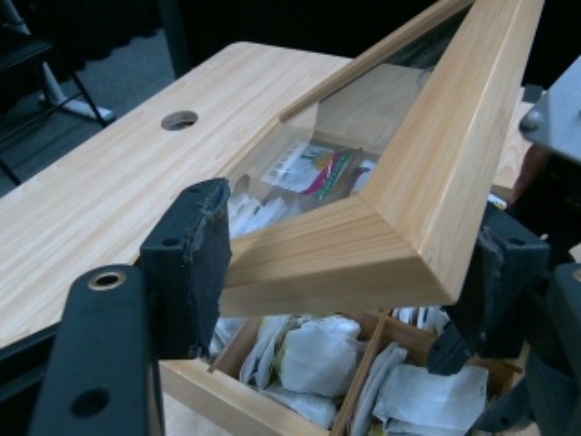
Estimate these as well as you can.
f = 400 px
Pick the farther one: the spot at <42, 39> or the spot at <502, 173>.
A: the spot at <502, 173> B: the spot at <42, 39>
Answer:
B: the spot at <42, 39>
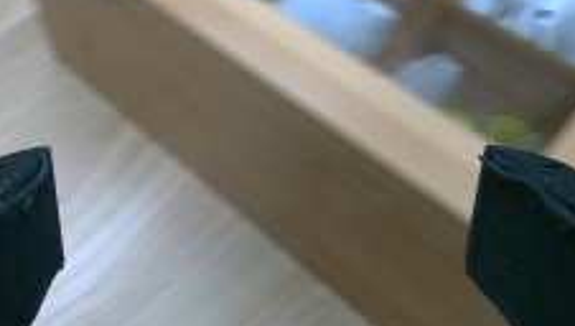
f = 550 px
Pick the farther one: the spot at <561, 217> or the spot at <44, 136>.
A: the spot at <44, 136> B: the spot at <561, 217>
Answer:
A: the spot at <44, 136>
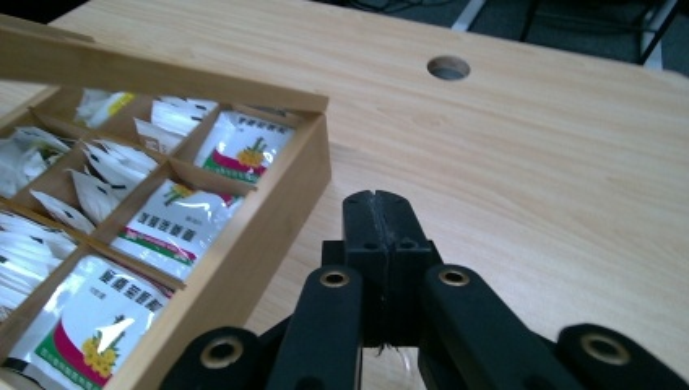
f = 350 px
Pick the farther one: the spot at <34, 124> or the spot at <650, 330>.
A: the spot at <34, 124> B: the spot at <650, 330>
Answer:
A: the spot at <34, 124>
